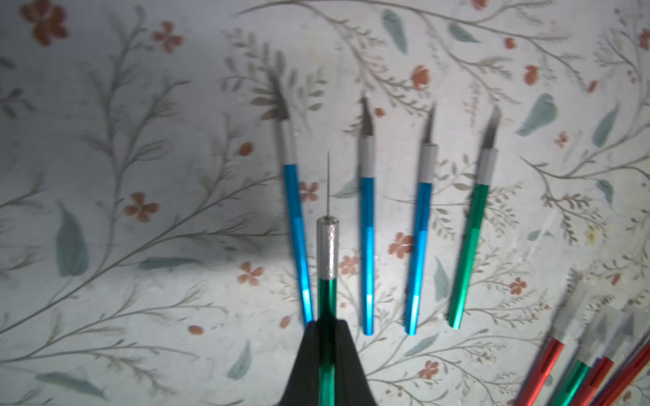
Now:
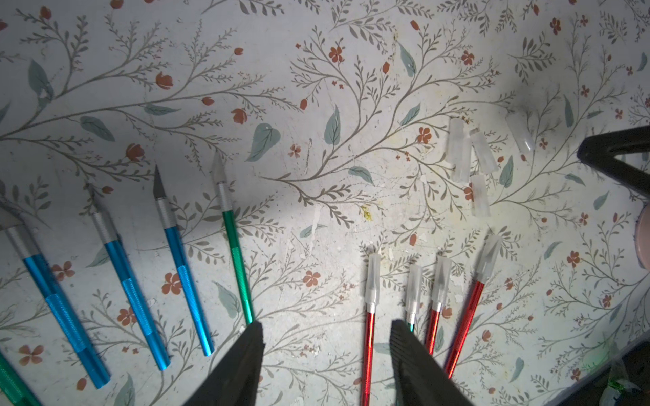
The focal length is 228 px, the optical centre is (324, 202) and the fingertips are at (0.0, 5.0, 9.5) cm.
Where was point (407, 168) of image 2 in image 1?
[645, 201]
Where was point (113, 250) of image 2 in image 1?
[369, 189]
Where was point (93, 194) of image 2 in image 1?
[365, 113]
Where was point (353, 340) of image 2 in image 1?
[524, 361]
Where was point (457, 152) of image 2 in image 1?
out of view
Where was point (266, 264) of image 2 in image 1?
[487, 256]
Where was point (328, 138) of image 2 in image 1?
[596, 138]
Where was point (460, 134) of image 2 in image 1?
out of view
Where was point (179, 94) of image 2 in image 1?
[488, 22]
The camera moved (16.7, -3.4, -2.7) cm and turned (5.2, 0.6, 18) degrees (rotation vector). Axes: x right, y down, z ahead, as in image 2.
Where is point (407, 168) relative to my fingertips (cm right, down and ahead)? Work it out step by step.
In image 1: (645, 201)
Lens distortion: small
Without the rotation = (645, 201) rotated by (-5.2, -0.6, -18) degrees = (621, 125)
Parallax in x = 621 - 407 = 214 px
Pixels from centre = 621 - 324 = 297 px
Depth = (focal length · move right - pixels from centre · move ahead) / parallax = (228 · 16.7 - 297 · (-2.7)) / 214 = (3807.6 - (-801.9)) / 214 = 4609.5 / 214 = 21.5 cm
Right of the camera ≈ 7.8 cm
Down from the camera ≈ -3.0 cm
Offset = (right, down, depth) - fingertips = (7.8, -3.0, 21.5) - (0.0, 5.0, 9.5) = (7.8, -8.0, 12.0) cm
Between the fingers? no
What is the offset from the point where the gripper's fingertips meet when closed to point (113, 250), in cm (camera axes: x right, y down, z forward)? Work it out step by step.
In image 1: (369, 189)
Lens distortion: small
Without the rotation = (369, 189) rotated by (-5.2, -0.6, -18) degrees = (363, 197)
Parallax in x = 363 - 113 = 250 px
Pixels from centre = 363 - 324 = 39 px
Depth = (focal length · move right - pixels from centre · move ahead) / parallax = (228 · 16.7 - 39 · (-2.7)) / 250 = (3807.6 - (-105.3)) / 250 = 3912.9 / 250 = 15.7 cm
Right of the camera ≈ -14.6 cm
Down from the camera ≈ 3.1 cm
Offset = (right, down, depth) - fingertips = (-14.6, 3.1, 15.7) - (0.0, 5.0, 9.5) = (-14.6, -1.9, 6.2) cm
Between the fingers? no
